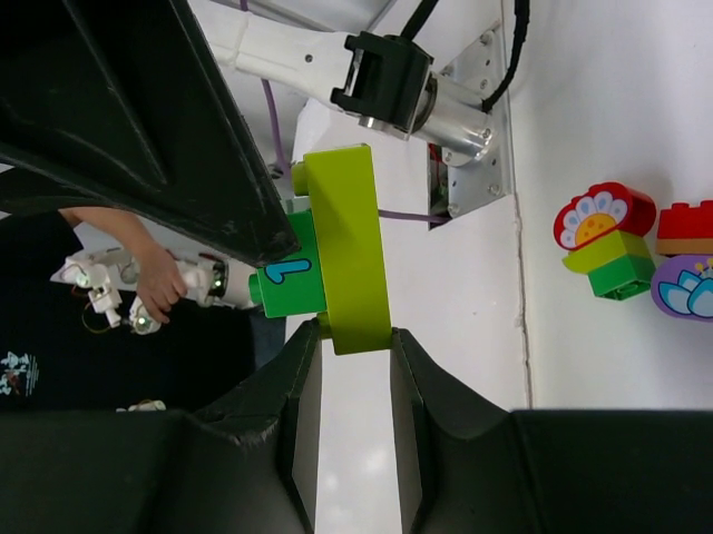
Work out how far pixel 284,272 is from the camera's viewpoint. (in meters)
0.131 m from the camera.
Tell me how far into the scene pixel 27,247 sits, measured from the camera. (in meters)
Roughly 0.889 m.
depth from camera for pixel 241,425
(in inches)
It's roughly 2.6 in from the lens.
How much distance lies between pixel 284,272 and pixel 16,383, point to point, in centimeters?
~98.5 cm
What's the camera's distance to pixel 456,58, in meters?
Approximately 0.523 m.
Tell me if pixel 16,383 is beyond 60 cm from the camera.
Yes
